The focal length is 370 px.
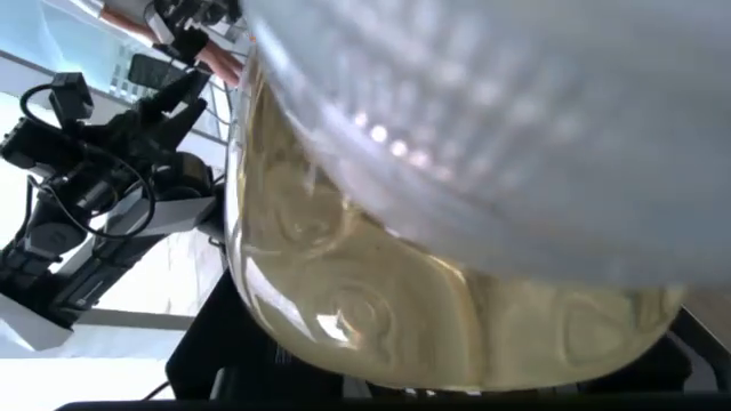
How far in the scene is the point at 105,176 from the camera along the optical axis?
1.299 feet

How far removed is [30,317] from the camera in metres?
0.44

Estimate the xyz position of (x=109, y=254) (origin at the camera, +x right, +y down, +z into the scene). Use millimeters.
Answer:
(-309, 62, 449)

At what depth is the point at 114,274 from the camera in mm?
467

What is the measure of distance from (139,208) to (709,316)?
1.855 feet

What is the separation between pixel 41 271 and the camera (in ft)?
1.43

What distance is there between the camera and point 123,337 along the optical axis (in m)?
1.14

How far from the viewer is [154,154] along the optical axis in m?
0.39

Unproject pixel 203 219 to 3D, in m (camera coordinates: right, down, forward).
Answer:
(-0.202, 0.021, 0.469)

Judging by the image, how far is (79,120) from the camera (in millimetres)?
370

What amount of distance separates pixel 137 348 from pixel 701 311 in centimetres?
137.3

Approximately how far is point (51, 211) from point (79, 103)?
0.13 m

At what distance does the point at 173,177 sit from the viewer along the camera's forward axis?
1.410 ft

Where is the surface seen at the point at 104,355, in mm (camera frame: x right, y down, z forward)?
(-792, 467, 1128)

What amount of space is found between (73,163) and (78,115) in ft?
0.17

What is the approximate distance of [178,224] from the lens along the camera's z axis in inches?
17.82
